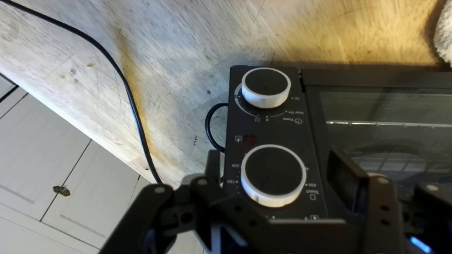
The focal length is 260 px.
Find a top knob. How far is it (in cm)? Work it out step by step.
Position in the image: (266, 82)
Endpoints: (241, 84), (289, 91)
Size in the image = √((289 - 241)² + (91 - 84)²) = 49 px
True size ≈ 4.1 cm
Depth = focal length × true size / size in the image = 260 × 4.1 / 49 = 21.8 cm
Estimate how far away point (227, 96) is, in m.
0.33
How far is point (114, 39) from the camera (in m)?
0.28
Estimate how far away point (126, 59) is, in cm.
29.9
